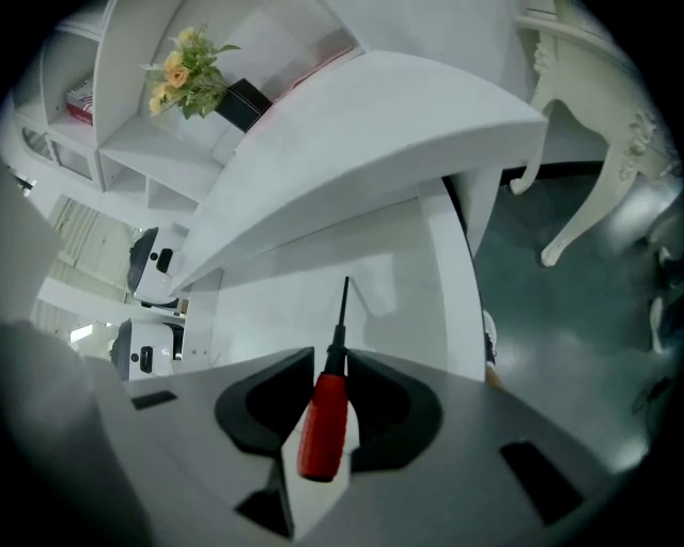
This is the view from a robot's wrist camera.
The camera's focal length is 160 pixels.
Question: how far away is the screwdriver near 324,418 from the camera in this shot
(in cm)
Answer: The camera is 7.7 cm from the screwdriver near 324,418.

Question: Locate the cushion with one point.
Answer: I can't answer that: there isn't a cushion in the photo.

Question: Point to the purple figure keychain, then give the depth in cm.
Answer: I don't see a purple figure keychain.

Question: Are the camera and the spot at 354,259 more than 10 cm apart? Answer yes or no.
Answer: Yes.

Question: Can you see the open drawer? Answer yes or no.
Answer: Yes.

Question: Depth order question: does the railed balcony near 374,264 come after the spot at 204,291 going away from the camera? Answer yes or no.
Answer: I can't find the railed balcony in this picture.

